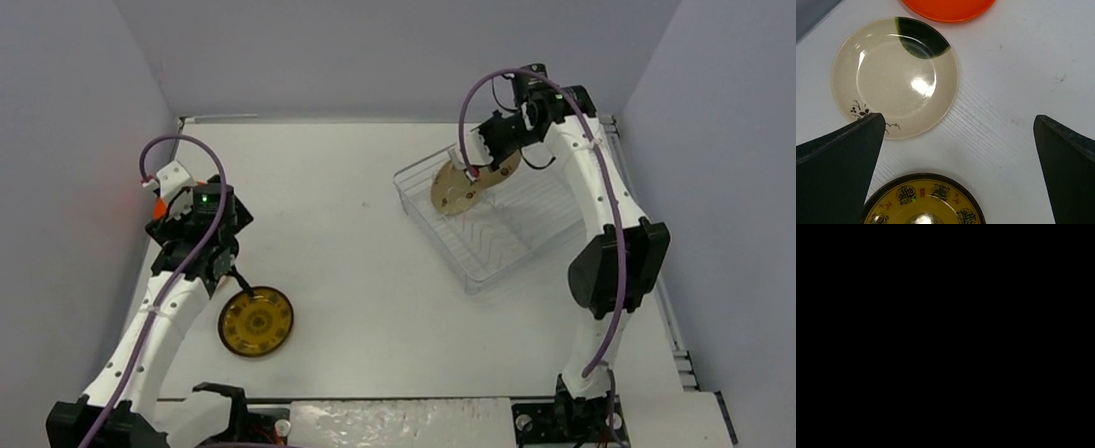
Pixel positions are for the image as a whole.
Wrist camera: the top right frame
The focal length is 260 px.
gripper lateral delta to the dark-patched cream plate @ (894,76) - Left 3.5 inches.
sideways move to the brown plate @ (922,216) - Left 1.9 inches.
